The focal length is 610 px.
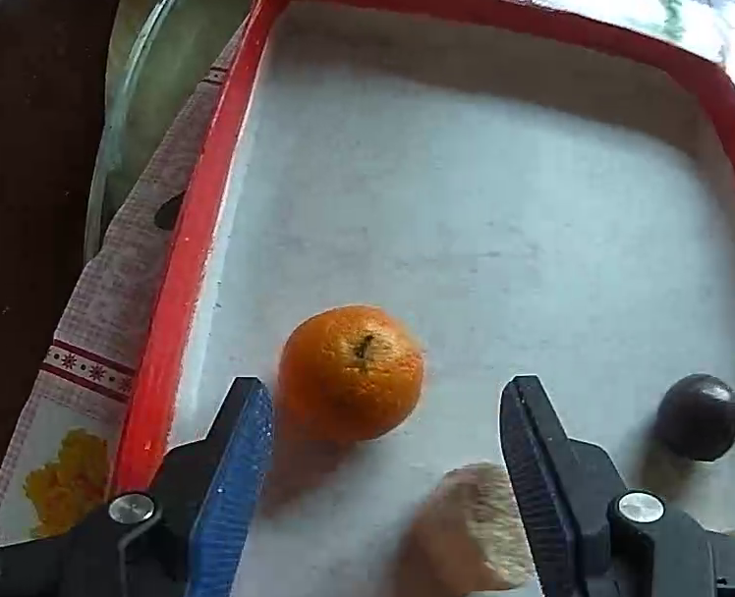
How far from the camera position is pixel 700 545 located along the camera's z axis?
0.224ft

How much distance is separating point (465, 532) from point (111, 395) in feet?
0.318

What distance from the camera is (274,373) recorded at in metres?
0.158

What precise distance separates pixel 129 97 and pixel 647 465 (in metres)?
0.217

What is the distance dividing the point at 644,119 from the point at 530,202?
8.0cm

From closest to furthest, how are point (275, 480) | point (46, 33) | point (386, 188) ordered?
point (275, 480)
point (386, 188)
point (46, 33)

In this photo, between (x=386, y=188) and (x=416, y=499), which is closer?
(x=416, y=499)

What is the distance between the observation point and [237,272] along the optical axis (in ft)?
0.559

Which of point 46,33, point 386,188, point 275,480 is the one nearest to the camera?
point 275,480

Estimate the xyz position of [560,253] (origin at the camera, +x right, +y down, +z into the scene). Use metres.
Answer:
(0.063, -0.014, 0.190)

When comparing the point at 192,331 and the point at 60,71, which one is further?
the point at 60,71

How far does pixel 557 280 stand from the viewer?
186mm

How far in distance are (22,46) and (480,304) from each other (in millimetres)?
252

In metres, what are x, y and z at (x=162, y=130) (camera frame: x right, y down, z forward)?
(-0.074, -0.059, 0.201)

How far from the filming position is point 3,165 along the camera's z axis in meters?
0.212

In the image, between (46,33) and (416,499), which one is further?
(46,33)

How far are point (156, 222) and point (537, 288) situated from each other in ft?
0.392

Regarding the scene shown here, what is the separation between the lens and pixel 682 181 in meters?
0.217

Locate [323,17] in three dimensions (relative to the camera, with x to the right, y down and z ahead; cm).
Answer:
(-1.8, -10.8, 21.5)

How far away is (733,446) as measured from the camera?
0.540 feet

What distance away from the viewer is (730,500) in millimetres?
156

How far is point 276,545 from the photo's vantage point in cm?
13.7

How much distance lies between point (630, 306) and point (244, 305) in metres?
0.121
